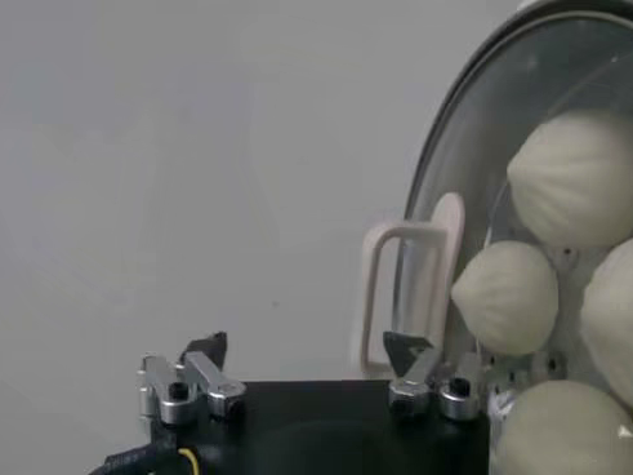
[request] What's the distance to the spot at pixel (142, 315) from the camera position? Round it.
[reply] about 0.52 metres
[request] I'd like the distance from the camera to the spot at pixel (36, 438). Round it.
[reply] about 0.51 metres
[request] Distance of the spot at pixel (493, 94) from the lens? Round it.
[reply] about 0.29 metres
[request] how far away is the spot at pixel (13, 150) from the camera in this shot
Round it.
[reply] about 0.50 metres
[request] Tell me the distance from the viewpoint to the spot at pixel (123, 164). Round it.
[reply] about 0.51 metres
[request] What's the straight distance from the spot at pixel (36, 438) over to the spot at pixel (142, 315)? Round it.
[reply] about 0.22 metres
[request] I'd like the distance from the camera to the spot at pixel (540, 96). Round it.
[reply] about 0.28 metres
